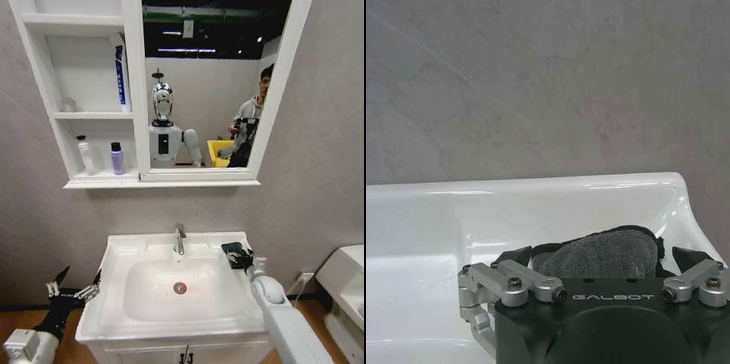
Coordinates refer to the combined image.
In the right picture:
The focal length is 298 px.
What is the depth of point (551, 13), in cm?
24.2
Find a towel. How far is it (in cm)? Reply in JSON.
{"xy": [603, 252], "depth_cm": 22.2}
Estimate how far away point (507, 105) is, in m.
0.27
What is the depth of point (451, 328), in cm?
22.8
